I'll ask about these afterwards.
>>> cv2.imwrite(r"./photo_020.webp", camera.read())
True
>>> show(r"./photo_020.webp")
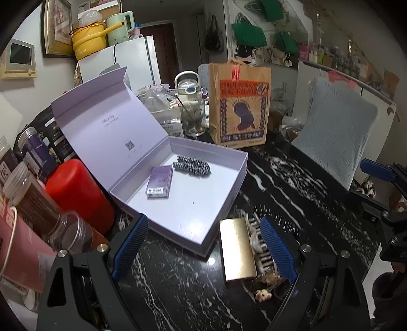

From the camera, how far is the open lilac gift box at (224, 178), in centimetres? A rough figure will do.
36 centimetres
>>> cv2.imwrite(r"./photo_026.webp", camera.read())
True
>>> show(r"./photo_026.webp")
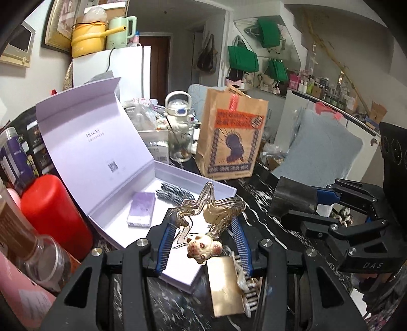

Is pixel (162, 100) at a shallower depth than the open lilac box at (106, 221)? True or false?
false
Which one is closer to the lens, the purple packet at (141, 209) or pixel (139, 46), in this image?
the purple packet at (141, 209)
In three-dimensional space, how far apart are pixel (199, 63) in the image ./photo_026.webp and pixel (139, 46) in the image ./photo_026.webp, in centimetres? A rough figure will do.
141 centimetres
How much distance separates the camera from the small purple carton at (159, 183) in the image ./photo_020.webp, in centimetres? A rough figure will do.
34 centimetres
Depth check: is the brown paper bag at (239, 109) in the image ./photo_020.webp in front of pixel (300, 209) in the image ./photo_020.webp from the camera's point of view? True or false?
false
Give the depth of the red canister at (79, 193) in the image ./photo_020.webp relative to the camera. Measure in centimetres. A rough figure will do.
20 centimetres
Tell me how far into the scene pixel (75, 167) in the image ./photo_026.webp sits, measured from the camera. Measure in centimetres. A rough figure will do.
23 centimetres
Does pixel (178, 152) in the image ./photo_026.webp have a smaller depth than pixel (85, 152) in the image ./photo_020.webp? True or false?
false
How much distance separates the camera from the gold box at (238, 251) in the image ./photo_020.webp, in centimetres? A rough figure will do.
20 centimetres
